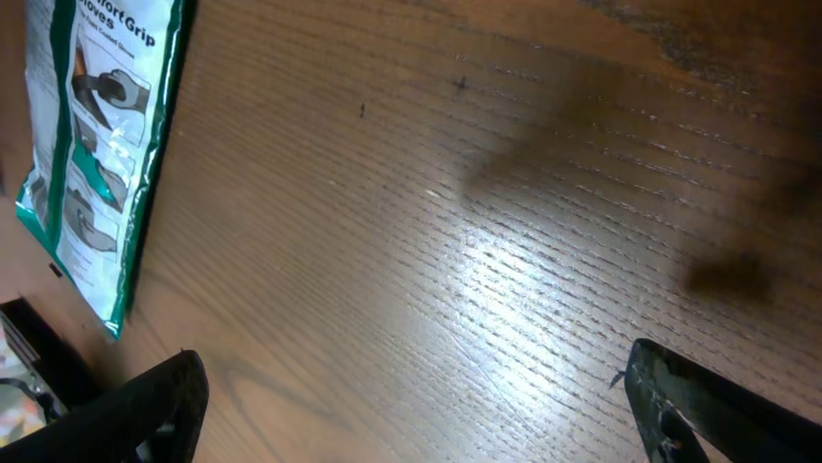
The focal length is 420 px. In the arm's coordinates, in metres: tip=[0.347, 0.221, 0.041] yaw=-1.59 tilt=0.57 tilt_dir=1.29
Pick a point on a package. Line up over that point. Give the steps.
Package: pixel (104, 44)
Going straight down, the gripper lands at: (491, 297)
Offset right in the image ≈ -0.190 m
Offset up in the image ≈ 0.087 m
Image right, in the arm's axes = (cos(yaw), sin(yaw)) = (cos(-1.59), sin(-1.59)) = (-0.019, -1.000)
Image up, in the arm's axes = (-sin(yaw), cos(yaw)) = (1.000, -0.019)
Move = offset right × image right + offset up × image up = -0.190 × (-0.019, -1.000) + 0.087 × (1.000, -0.019) = (0.091, 0.188) m
Goal = tip + move = (0.347, 0.221) + (0.091, 0.188) = (0.438, 0.409) m
Length of the move = √(0.091² + 0.188²) = 0.209 m
Already lined up (within 0.02 m)? 0.209 ≥ 0.02, so no
